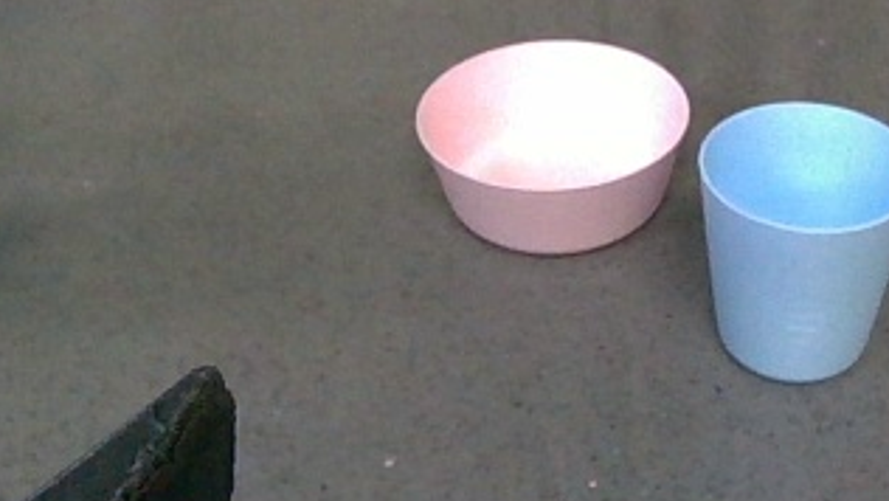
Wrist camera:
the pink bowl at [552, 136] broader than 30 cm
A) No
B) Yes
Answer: A
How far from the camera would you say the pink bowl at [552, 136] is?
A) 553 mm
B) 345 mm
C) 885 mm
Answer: A
